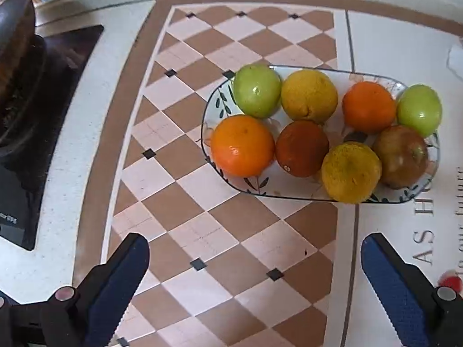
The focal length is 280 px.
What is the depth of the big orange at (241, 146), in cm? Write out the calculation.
Physical size: about 6.2 cm
Opposite edges: (210, 146), (274, 146)
Size in pixels = 274 - 210 = 64 px
Depth = focal length * physical size / size in pixels = 280 * 6.2 / 64 = 27.1 cm
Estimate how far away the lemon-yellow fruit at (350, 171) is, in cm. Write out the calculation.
Physical size: about 5.6 cm
Opposite edges: (336, 200), (364, 144)
Size in pixels = sqrt((364 - 336)^2 + (200 - 144)^2) = 63 px
Depth = focal length * physical size / size in pixels = 280 * 5.6 / 63 = 24.9 cm
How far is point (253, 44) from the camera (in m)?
0.37
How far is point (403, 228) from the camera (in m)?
0.28
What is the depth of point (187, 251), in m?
0.29
